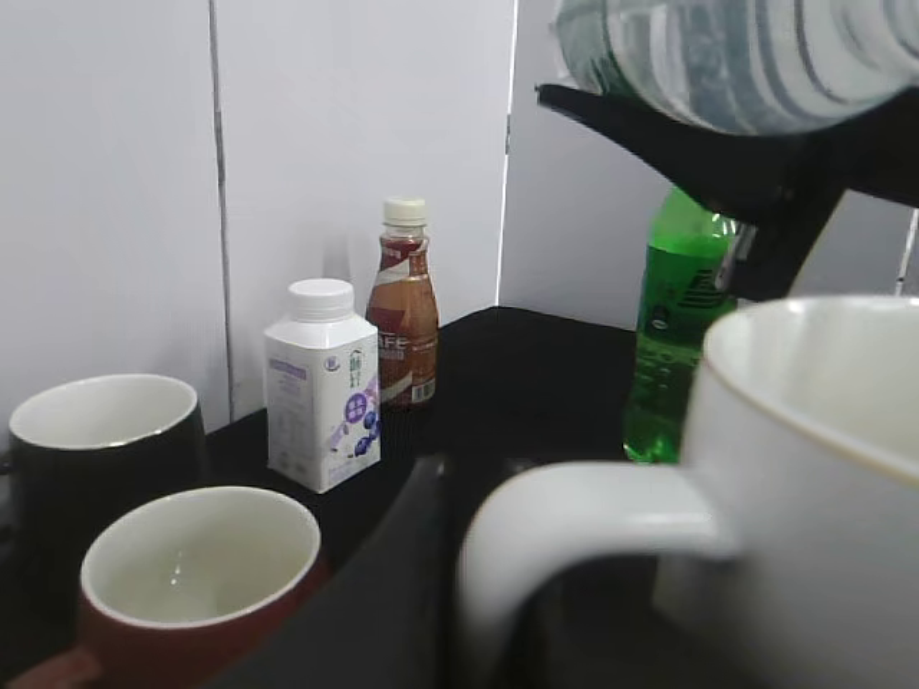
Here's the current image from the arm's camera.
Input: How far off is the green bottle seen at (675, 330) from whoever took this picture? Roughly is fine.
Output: Around 18 inches.
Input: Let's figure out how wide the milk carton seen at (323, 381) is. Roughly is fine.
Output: Around 3 inches.
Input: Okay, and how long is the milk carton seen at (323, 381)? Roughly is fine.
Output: Around 6 inches.
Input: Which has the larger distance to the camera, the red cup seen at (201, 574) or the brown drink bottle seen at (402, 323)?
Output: The brown drink bottle.
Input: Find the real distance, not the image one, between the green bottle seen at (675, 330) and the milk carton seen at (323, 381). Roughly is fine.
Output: Around 9 inches.
